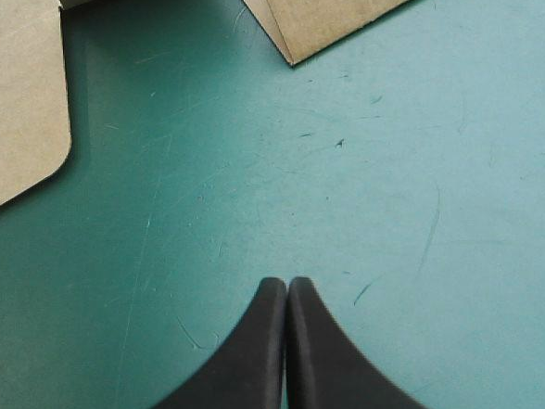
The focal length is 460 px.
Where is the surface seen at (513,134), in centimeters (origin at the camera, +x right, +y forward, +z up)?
(12.2, 23.1, 3.5)

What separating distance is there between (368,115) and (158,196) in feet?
0.388

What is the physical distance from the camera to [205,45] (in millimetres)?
267

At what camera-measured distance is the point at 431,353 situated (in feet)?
0.660

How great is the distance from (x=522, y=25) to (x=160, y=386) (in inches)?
10.42

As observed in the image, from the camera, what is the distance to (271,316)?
97mm

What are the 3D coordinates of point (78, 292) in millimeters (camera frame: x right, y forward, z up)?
(-94, 226, -42)

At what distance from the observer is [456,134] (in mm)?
234

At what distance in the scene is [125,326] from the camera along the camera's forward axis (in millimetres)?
218

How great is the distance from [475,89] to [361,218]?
9.5cm

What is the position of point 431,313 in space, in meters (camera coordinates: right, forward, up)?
(0.071, 0.206, -0.049)

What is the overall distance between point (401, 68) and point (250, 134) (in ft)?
0.300

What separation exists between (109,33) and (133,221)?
0.122 metres

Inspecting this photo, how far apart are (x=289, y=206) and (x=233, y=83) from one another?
0.081m

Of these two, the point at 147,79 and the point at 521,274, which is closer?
the point at 521,274

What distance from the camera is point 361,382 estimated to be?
74mm

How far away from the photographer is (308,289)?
0.110 m

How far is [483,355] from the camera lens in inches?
7.83

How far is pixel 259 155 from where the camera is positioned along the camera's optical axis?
240 mm
